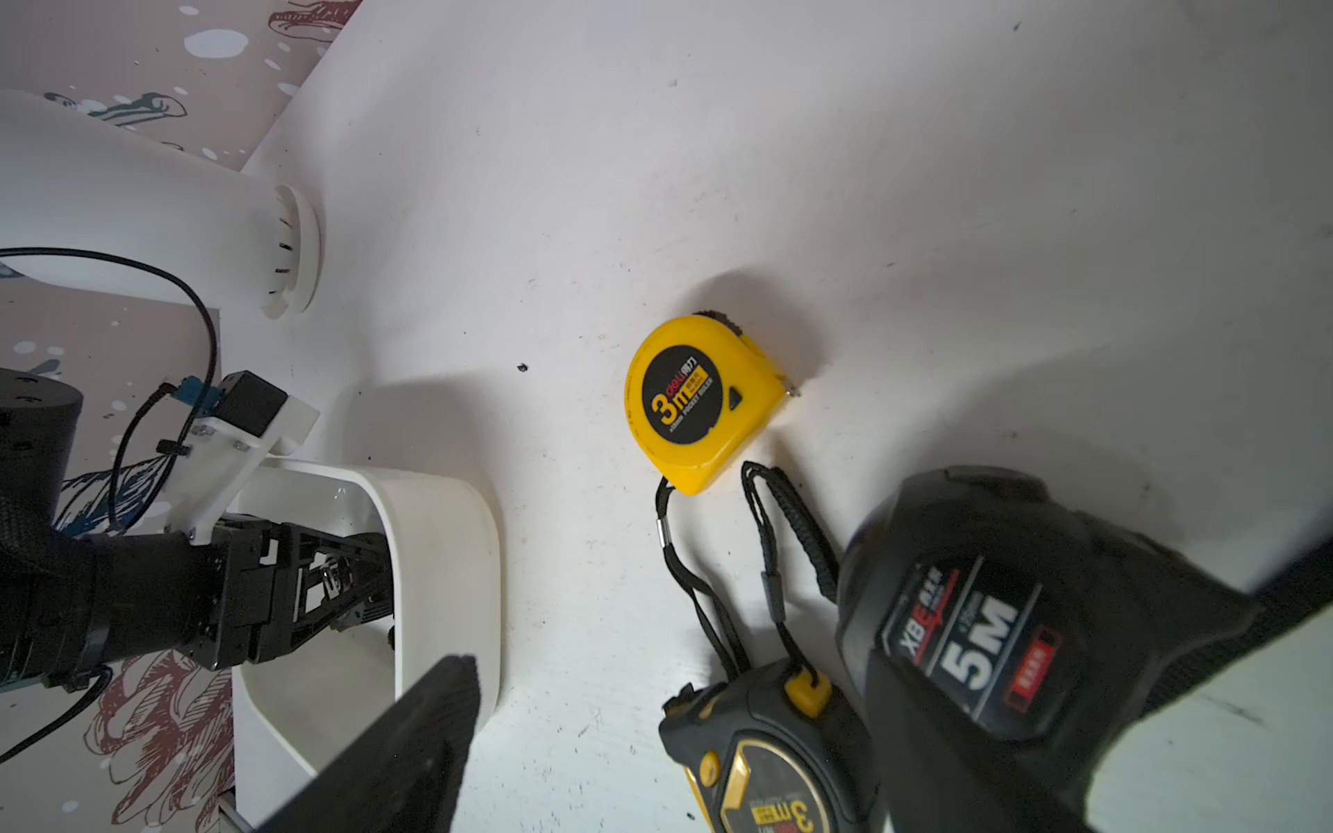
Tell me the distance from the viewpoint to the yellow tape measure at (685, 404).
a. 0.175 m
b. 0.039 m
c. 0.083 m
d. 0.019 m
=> a. 0.175 m
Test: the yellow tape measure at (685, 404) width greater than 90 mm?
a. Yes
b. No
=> b. No
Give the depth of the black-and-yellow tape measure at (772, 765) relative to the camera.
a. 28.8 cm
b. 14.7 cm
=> b. 14.7 cm
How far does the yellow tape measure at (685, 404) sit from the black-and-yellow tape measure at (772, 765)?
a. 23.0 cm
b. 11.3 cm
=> b. 11.3 cm
